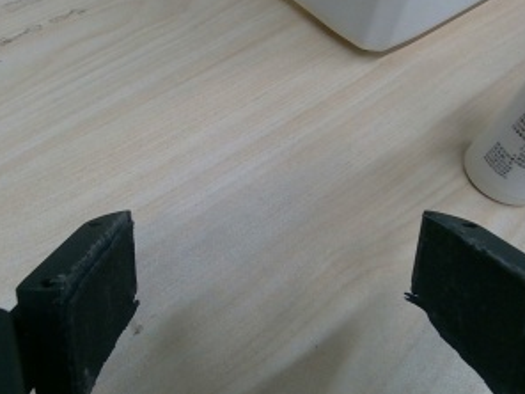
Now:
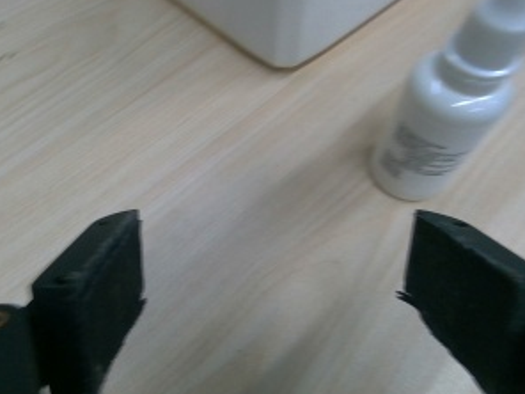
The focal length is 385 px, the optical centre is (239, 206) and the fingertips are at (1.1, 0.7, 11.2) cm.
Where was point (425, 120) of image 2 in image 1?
out of view
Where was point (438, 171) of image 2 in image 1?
out of view
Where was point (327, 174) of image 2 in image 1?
[416, 167]
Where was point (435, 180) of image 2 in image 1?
out of view
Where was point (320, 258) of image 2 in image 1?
[405, 255]
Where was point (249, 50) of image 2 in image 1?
[333, 30]
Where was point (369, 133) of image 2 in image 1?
[464, 129]
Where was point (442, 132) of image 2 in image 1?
out of view
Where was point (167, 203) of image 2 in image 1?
[239, 178]
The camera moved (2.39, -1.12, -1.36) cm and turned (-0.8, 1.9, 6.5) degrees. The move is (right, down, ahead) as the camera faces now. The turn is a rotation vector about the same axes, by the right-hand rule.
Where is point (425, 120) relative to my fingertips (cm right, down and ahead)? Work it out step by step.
Same point in image 1: out of view, so can't triangulate
Estimated depth: about 12.1 cm
Right of the camera = (x - centre x) * depth / focal length = (425 - 239) * 12.1 / 385 = 5.8 cm
Down from the camera = (y - centre y) * depth / focal length = (120 - 206) * 12.1 / 385 = -2.7 cm
Offset = (right, down, depth) - fingertips = (5.8, -2.7, 12.1) - (1.1, 0.7, 11.2) = (4.7, -3.4, 0.9) cm
Would closing now pinch that exact spot? no
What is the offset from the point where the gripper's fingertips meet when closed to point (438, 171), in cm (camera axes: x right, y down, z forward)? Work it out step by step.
Same point in image 1: out of view, so can't triangulate
Estimated depth: about 13.6 cm
Right of the camera = (x - centre x) * depth / focal length = (438 - 239) * 13.6 / 385 = 7.0 cm
Down from the camera = (y - centre y) * depth / focal length = (171 - 206) * 13.6 / 385 = -1.2 cm
Offset = (right, down, depth) - fingertips = (7.0, -1.2, 13.6) - (1.1, 0.7, 11.2) = (5.9, -1.9, 2.4) cm
Would closing now pinch that exact spot? no
